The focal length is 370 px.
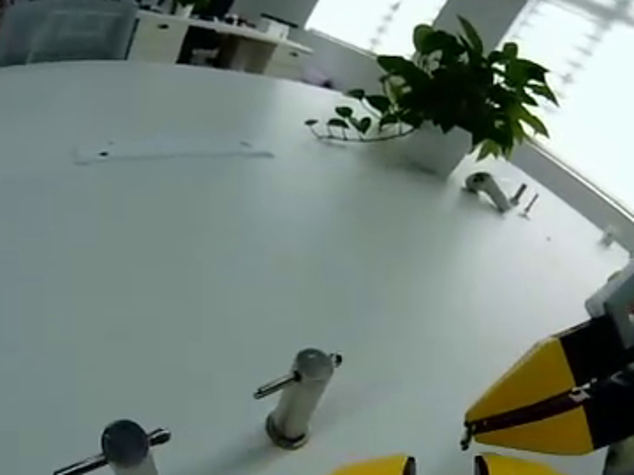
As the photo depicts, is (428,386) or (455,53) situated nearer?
(428,386)

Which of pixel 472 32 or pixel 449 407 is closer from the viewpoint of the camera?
pixel 449 407

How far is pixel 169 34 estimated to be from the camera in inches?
87.82

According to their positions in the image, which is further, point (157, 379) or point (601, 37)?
point (601, 37)

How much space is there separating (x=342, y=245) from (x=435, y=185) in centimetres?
41.7

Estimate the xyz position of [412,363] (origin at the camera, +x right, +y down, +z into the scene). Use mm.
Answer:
(74, 100, 278)

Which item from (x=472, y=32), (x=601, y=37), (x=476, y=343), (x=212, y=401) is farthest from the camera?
(x=601, y=37)

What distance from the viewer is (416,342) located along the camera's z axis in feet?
0.99

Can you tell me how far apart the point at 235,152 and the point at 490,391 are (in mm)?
468

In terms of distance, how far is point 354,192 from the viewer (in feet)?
1.77

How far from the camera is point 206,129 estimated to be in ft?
1.82

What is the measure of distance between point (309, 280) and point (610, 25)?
2.63m

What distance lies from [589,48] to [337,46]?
224.4cm

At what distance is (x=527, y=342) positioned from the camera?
0.36 meters

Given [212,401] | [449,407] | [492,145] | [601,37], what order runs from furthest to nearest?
1. [601,37]
2. [492,145]
3. [449,407]
4. [212,401]

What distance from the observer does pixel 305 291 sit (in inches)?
12.39

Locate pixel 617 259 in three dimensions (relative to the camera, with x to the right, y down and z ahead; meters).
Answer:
(1.073, 0.047, 1.036)

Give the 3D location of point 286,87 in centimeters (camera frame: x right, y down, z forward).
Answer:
(-11.6, -44.3, 105.4)

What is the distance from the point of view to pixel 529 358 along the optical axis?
0.369 ft

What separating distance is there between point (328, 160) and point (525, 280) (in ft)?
1.22

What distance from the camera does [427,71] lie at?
0.74m

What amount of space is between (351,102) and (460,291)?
0.95 meters

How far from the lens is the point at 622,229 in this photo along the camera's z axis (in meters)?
1.65
